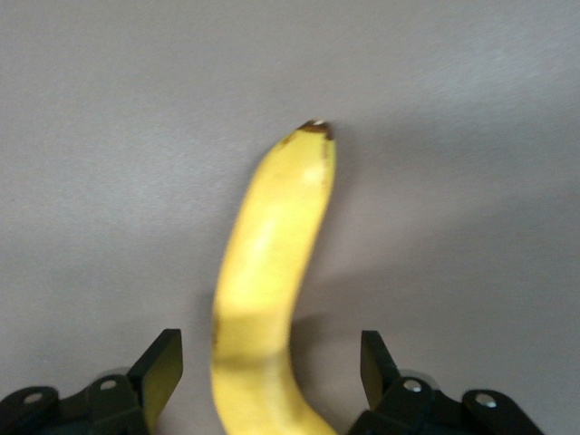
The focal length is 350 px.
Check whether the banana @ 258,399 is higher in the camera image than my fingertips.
no

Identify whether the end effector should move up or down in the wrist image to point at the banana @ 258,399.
down

